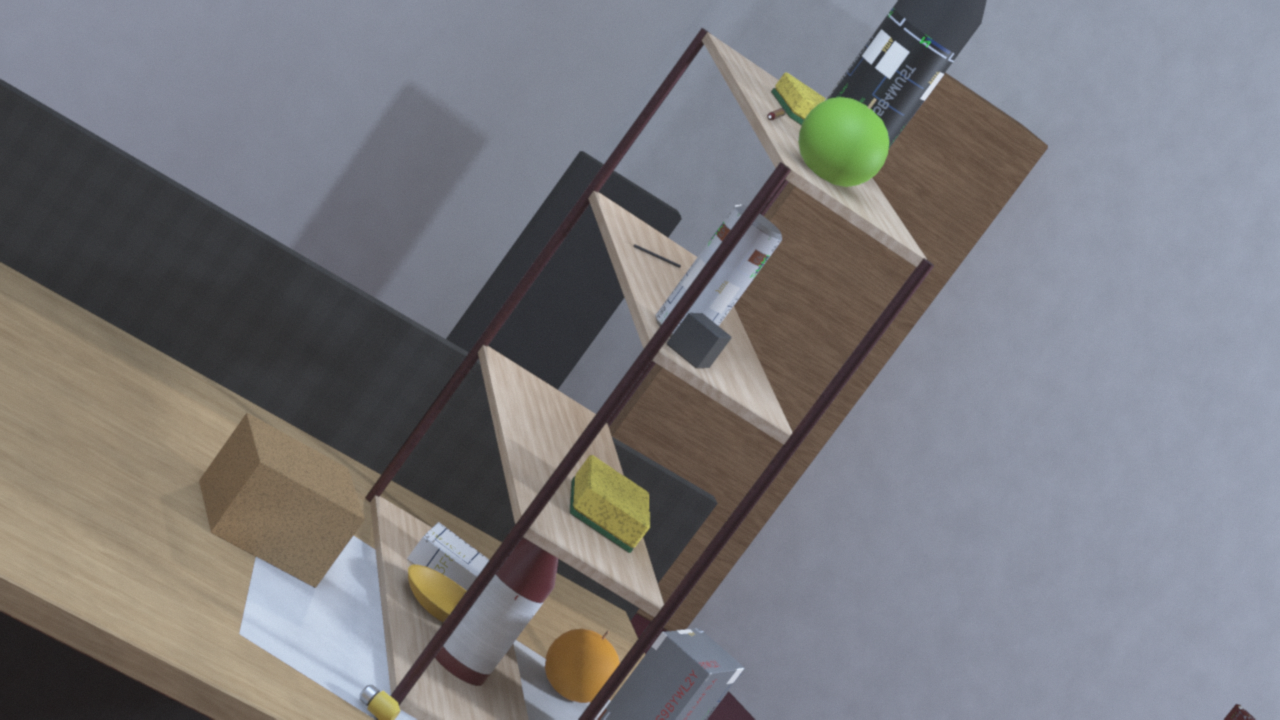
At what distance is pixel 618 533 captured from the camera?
301.7 centimetres

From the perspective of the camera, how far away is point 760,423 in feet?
9.462

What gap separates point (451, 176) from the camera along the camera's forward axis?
22.049ft

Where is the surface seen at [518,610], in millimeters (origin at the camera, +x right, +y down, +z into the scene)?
(-116, 239, 3057)

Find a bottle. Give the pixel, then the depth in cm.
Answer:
[500, 614], 305.6 cm

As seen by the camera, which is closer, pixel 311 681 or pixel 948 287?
pixel 311 681

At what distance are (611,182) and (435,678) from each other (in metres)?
2.901

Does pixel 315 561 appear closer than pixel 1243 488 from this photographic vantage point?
Yes

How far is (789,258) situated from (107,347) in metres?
3.102

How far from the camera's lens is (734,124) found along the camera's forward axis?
6762 millimetres

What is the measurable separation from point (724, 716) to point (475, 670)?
128.60 inches

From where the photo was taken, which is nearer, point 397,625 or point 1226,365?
point 397,625

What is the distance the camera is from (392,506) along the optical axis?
11.153 ft

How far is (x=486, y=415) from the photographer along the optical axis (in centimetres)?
350.3

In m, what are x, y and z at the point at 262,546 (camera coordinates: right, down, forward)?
(-0.358, 0.177, 3.037)

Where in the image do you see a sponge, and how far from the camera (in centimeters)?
(609,503), 301.0 centimeters

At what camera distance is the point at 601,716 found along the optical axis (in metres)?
3.084

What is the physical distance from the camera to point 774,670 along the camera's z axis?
21.029 feet

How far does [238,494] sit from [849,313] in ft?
11.288
